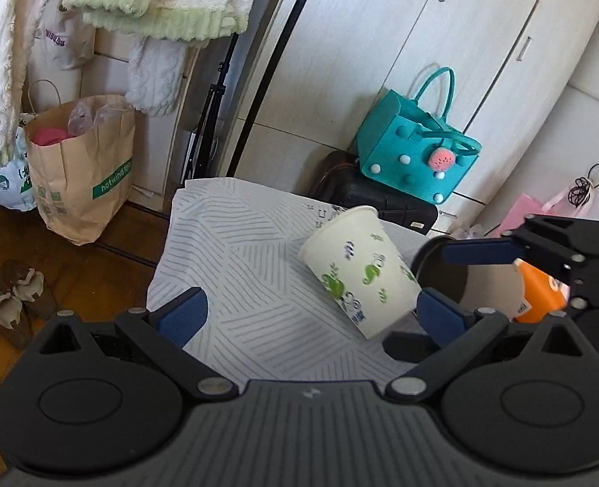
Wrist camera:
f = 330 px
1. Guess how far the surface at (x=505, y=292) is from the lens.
about 24.8 centimeters
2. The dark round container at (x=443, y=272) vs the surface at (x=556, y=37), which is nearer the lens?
the dark round container at (x=443, y=272)
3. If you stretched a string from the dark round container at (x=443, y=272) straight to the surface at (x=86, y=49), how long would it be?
about 107.8 centimeters
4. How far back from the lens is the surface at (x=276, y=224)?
about 28.3 centimeters
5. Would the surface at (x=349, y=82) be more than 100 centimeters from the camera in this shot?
no
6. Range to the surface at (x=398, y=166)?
about 81.0 centimeters
